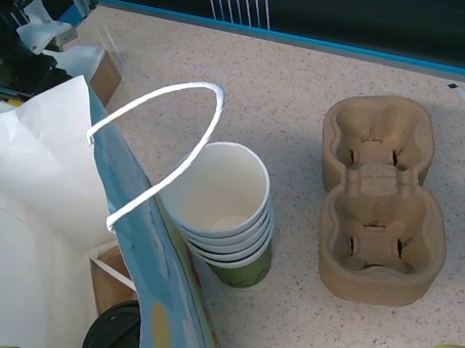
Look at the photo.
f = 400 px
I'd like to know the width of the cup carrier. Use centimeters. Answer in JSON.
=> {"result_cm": 9.7}
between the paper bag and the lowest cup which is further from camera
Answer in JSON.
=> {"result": "lowest cup"}
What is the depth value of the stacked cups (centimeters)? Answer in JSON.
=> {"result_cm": 38.6}
